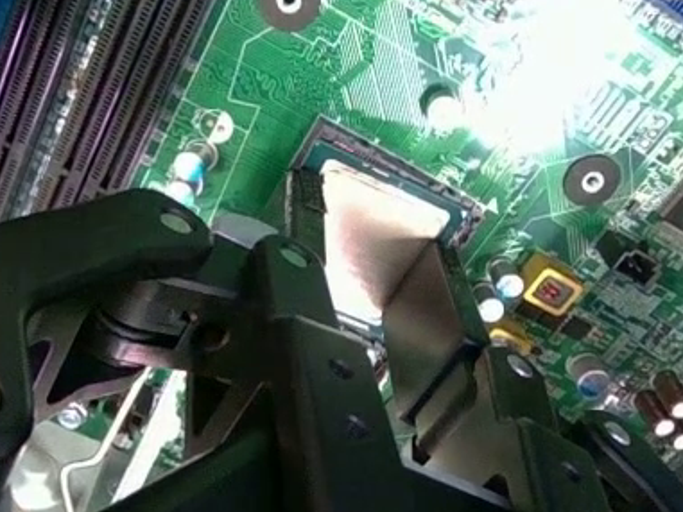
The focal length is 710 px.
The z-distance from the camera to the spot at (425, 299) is 15cm.
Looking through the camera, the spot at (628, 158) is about 16cm away.
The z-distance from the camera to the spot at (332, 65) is 14cm.
